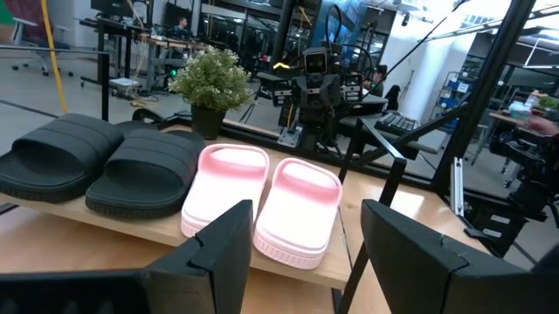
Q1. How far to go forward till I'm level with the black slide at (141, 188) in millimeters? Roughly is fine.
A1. 187 mm

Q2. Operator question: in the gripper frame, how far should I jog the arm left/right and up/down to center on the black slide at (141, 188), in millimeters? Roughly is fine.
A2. 168 mm to the left / 81 mm down

